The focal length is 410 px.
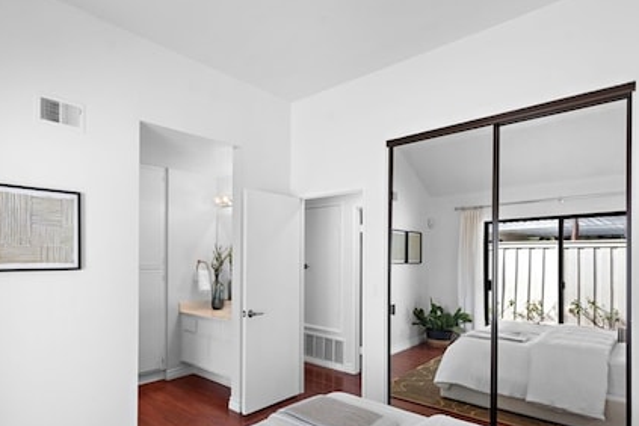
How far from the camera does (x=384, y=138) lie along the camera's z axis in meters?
3.50

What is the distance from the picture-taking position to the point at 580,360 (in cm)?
264

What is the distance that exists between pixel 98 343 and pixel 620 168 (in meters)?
3.28

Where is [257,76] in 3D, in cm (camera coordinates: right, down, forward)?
(-55, -114, 356)

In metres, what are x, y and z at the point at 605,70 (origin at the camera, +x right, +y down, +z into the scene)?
(1.56, -0.77, 2.64)

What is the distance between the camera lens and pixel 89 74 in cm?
254

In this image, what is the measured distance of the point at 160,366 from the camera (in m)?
4.06

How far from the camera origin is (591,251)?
8.82ft

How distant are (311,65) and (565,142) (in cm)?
184

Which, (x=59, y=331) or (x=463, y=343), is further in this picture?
(x=463, y=343)

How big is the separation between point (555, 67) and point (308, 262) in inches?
122

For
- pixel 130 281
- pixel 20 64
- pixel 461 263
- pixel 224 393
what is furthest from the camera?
pixel 224 393

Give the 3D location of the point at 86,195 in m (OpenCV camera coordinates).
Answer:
(-1.48, -0.11, 2.44)

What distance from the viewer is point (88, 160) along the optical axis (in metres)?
2.47

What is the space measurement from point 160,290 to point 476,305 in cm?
306

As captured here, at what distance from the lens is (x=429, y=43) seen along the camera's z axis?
3207mm

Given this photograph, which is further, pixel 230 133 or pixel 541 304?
pixel 230 133

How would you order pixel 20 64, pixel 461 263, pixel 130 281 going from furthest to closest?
pixel 461 263 → pixel 130 281 → pixel 20 64

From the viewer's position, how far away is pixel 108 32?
2.66 metres

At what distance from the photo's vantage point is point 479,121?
10.2ft

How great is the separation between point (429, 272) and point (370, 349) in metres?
0.79

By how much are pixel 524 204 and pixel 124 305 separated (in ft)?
9.05

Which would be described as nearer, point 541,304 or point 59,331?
point 59,331
